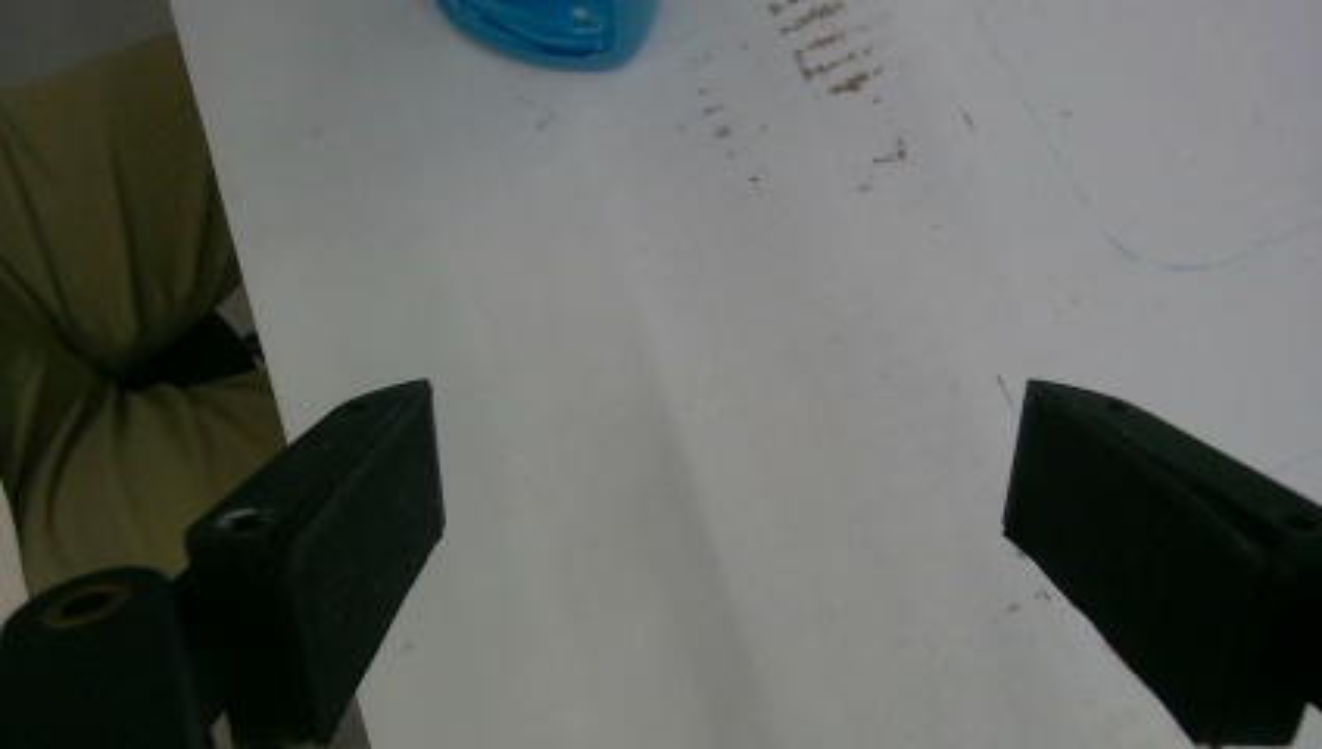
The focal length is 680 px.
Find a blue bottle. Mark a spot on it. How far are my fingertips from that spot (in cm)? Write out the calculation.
Where the fingertips would meet: at (713, 413), depth ≈ 11.2 cm
Blue bottle: at (575, 35), depth ≈ 24.5 cm
Forward = object depth − fingertip depth = 24.5 − 11.2 = 13.3 cm
Right of the fingertips ≈ -4.0 cm
Down from the fingertips ≈ -12.9 cm
Total distance = √(forward² + right² + down²) = √(13.3² + (-4.0)² + (-12.9)²) = 19.0 cm
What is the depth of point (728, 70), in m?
0.265
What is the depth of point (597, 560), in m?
0.225
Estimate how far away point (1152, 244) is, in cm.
25.0
